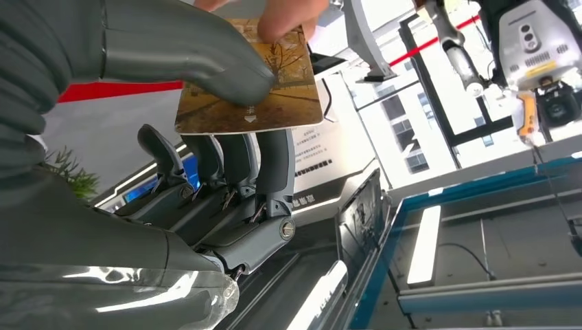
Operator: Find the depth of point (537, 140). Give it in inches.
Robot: 54.1in
